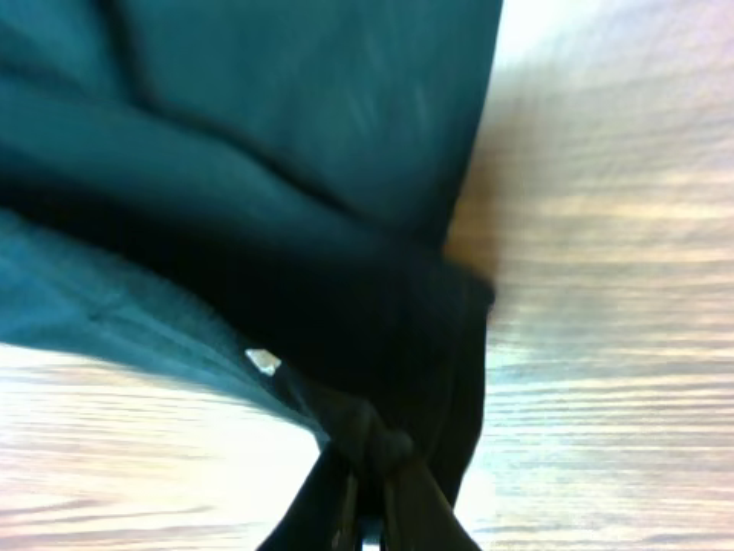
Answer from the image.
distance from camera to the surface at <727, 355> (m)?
0.185 m
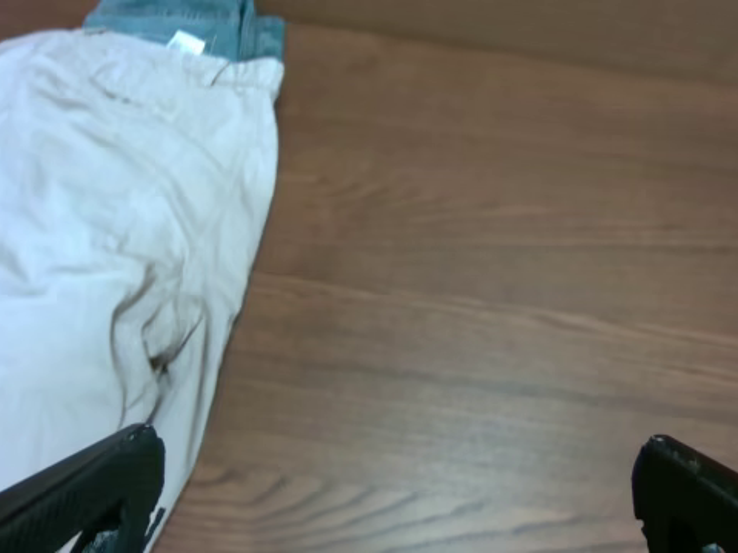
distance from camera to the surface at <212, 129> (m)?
0.488 m
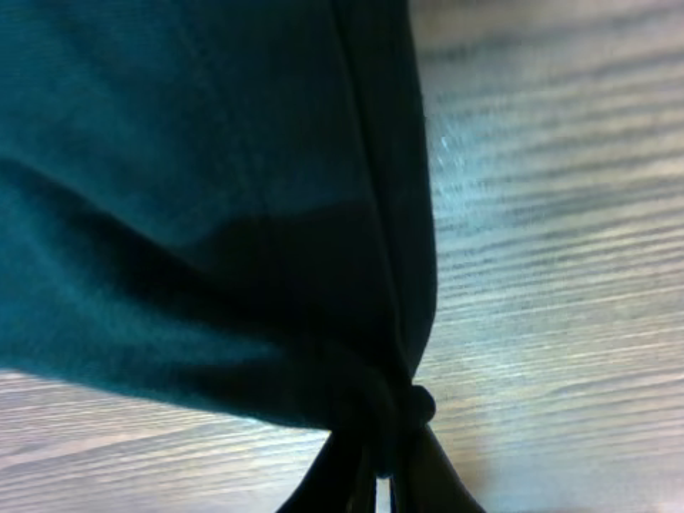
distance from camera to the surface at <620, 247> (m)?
0.118 m
